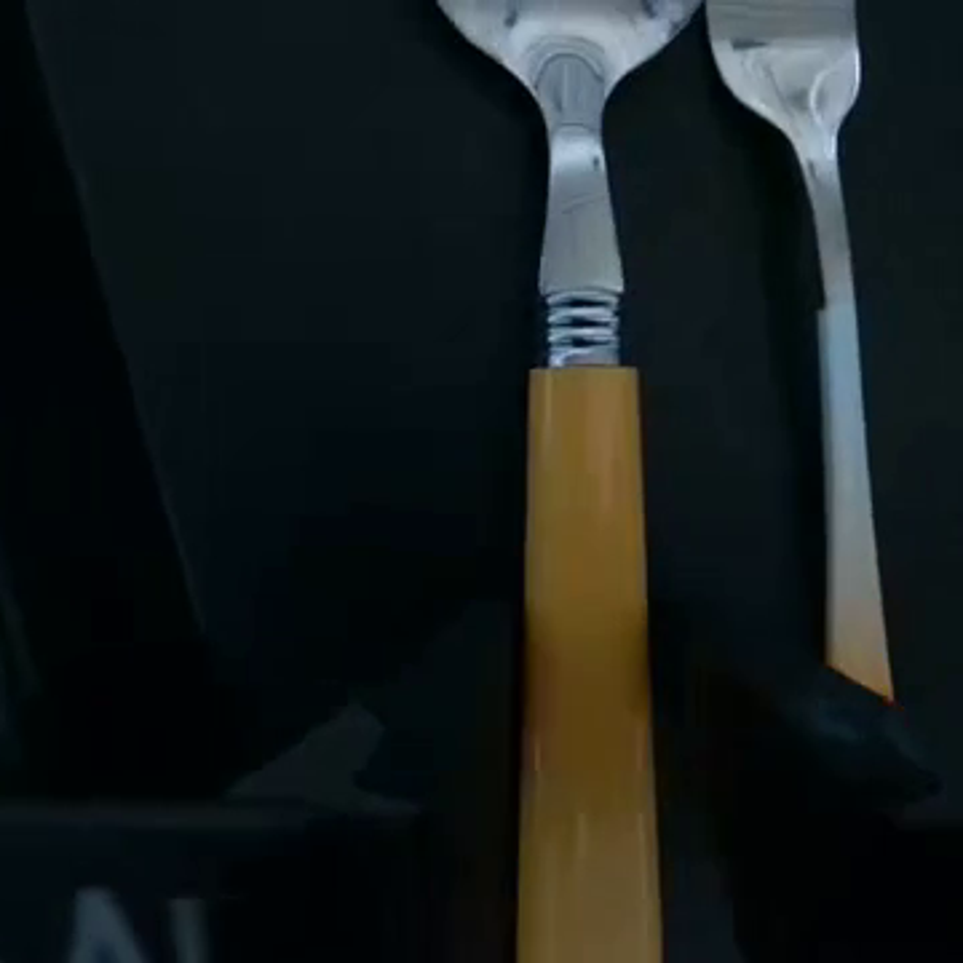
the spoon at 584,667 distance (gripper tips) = 1 cm
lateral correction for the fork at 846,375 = right
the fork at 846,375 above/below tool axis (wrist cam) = 3 cm up
